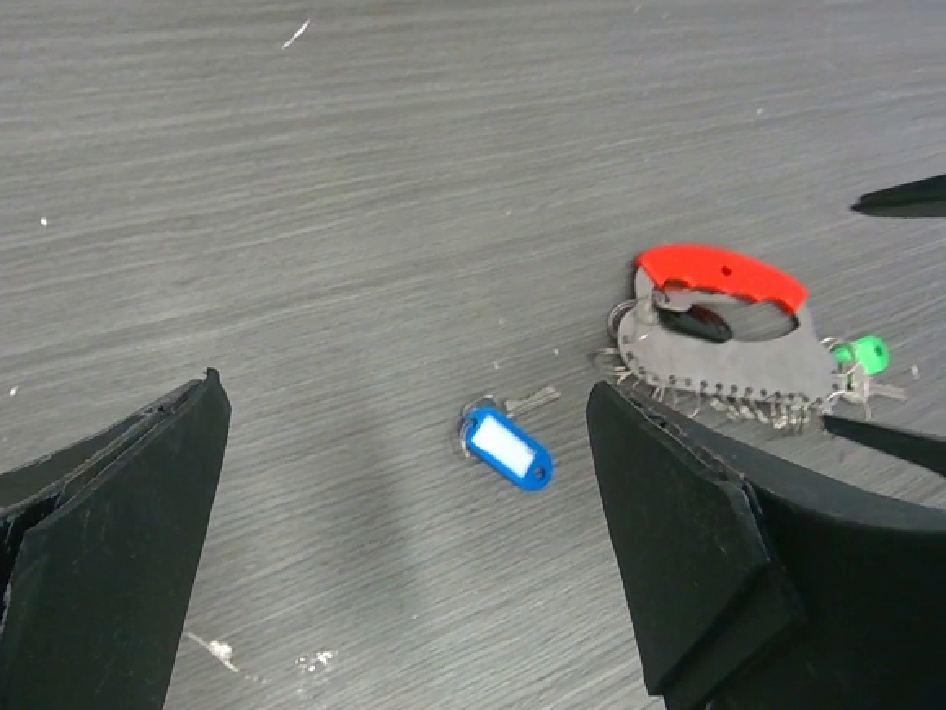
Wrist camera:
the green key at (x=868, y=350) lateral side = Right.
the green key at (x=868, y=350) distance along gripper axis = 14.8 centimeters.
